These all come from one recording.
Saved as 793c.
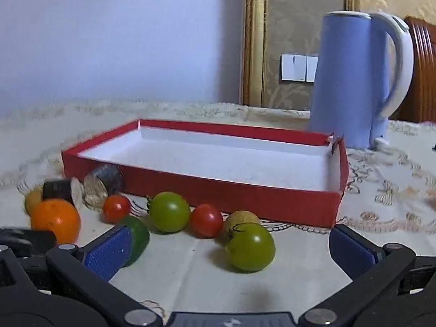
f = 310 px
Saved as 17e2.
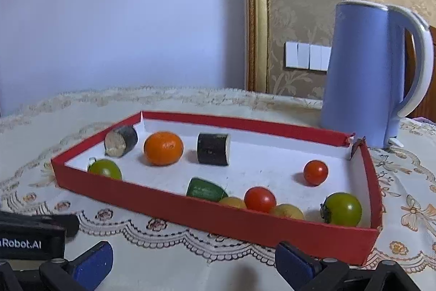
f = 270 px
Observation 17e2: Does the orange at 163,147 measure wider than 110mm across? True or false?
false
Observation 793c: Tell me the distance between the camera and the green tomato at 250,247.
198mm
